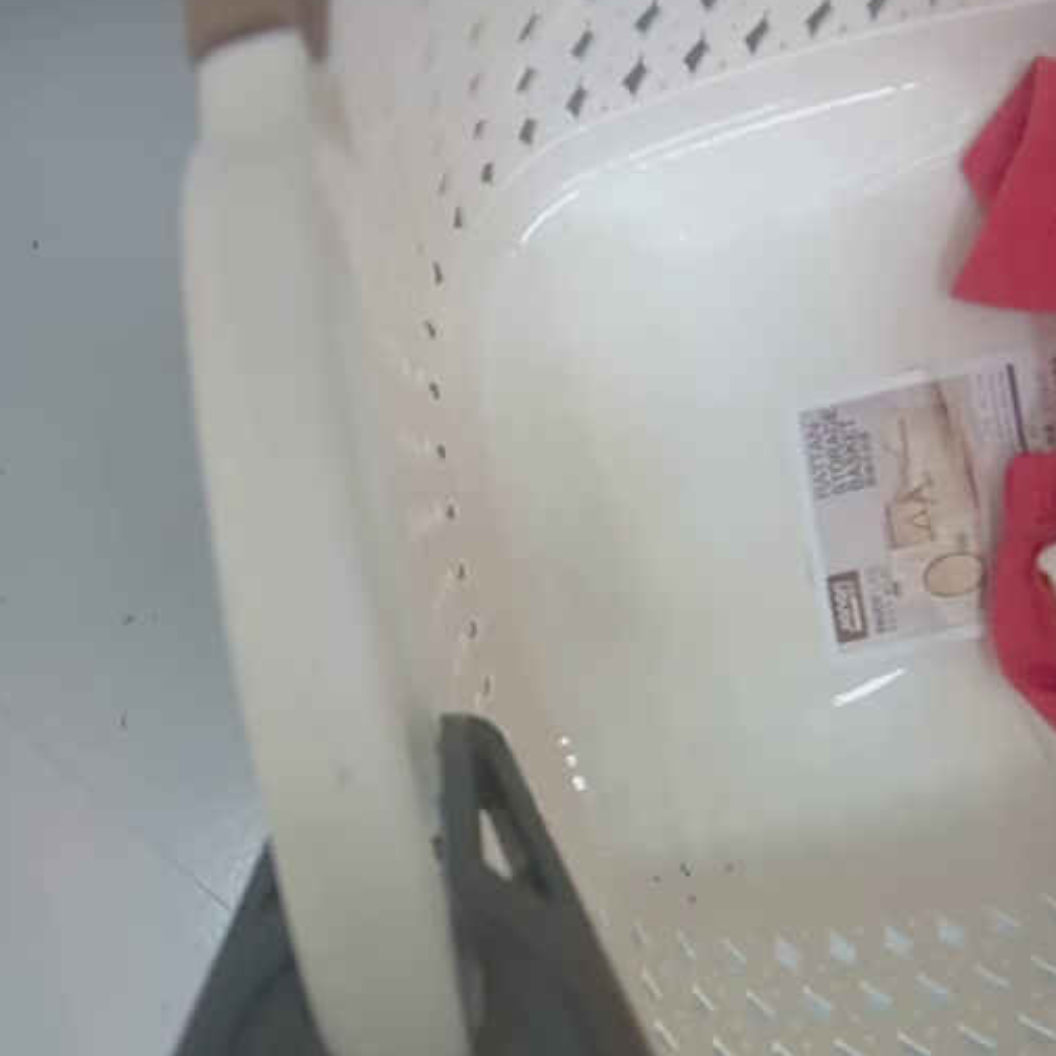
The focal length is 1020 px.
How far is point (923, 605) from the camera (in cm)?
21.8
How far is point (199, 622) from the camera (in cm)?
24.0
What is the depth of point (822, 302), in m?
0.21
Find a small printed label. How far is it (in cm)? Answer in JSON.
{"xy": [921, 509], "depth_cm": 21.6}
